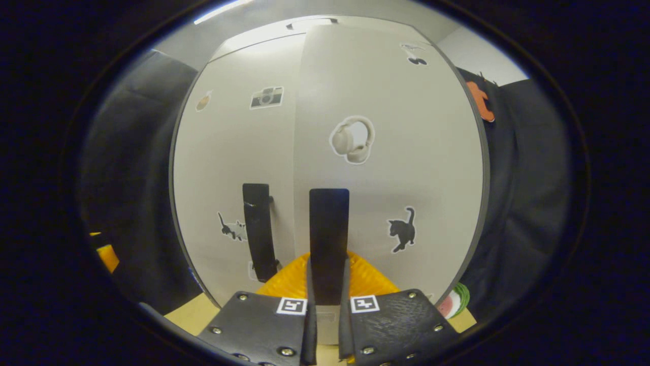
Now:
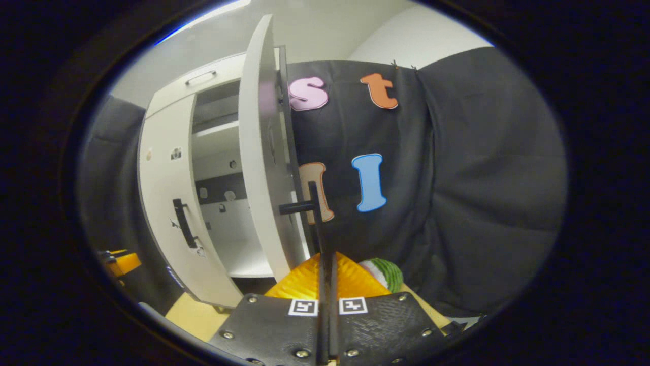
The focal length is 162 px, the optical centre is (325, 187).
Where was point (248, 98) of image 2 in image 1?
moved
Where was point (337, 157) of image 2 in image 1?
hidden
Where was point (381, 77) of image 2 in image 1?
[477, 87]
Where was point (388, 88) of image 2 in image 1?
[485, 100]
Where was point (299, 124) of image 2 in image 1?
hidden
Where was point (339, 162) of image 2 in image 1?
hidden
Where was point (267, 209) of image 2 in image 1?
moved
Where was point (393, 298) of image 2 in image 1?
on the gripper
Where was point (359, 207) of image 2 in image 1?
hidden
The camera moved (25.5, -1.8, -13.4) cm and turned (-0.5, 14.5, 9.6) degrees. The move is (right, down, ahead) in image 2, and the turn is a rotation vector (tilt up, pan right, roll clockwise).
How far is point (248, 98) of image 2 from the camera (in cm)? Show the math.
Match in image 1: it moved, so can't triangulate
Estimated depth ≈ 9.0 cm
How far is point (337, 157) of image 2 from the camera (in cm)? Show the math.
Match in image 1: hidden, so can't triangulate
Estimated depth ≈ 75.5 cm
